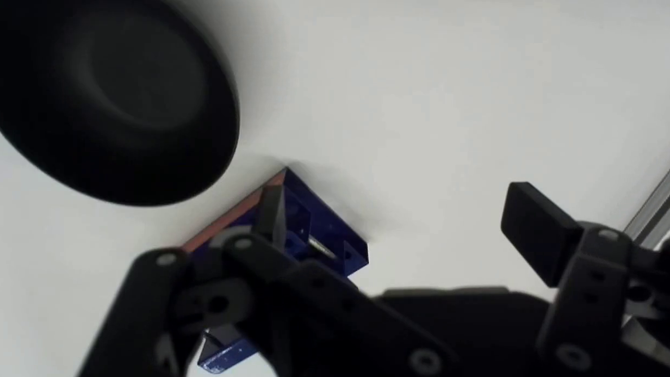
### Please report the distance between the lens and the surface at (409, 102). Round it.
34 cm, roughly.

### How far is the surface at (566, 113) from me, looking through this camera? Round it.
Around 33 cm.

### How far does the surface at (9, 266) lie from the point of view of this shot? Round it.
The surface at (9, 266) sits about 45 cm away.

### What distance is the surface at (300, 137) from the camera at? Round it.
It's about 36 cm away.

### Is distance camera to the surface at (80, 211) smaller than 20 cm?
No

### Distance of the surface at (98, 230) from the lens? Round it.
It's roughly 42 cm from the lens.

